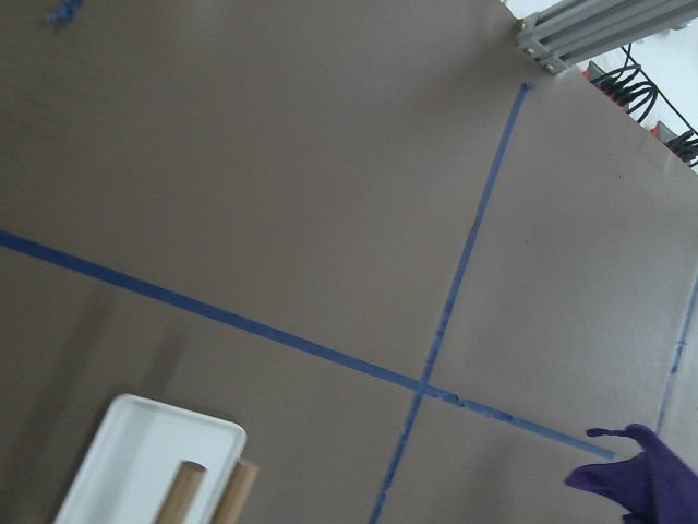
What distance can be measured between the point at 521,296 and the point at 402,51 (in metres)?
0.29

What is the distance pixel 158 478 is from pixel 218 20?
362 mm

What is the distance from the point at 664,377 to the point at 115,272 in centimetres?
68.9

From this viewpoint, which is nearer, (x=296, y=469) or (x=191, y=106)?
(x=191, y=106)

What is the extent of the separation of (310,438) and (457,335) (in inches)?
7.13

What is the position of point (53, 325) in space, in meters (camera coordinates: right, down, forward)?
(-0.207, 0.043, 0.355)

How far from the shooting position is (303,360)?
442 mm

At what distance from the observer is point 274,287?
42.8 cm

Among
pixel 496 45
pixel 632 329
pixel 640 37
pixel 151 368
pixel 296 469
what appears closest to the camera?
pixel 151 368

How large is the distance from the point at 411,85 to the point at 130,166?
268 mm

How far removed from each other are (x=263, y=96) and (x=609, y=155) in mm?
439

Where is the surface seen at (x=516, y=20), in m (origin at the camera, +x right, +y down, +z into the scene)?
(0.181, -0.265, 0.548)

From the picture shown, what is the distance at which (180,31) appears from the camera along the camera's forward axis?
390mm

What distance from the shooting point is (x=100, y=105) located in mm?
365

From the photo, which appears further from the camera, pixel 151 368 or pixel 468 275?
pixel 468 275

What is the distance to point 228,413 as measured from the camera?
41.3cm

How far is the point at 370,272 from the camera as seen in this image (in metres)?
0.47

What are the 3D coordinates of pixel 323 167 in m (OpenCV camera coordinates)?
(-0.023, -0.086, 0.447)

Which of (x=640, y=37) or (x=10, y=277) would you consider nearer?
(x=10, y=277)

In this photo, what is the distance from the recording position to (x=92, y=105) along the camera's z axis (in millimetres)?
362

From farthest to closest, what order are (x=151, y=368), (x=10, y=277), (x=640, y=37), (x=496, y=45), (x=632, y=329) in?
(x=632, y=329)
(x=496, y=45)
(x=640, y=37)
(x=151, y=368)
(x=10, y=277)

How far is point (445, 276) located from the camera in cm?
51.1

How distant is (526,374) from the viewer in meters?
0.56
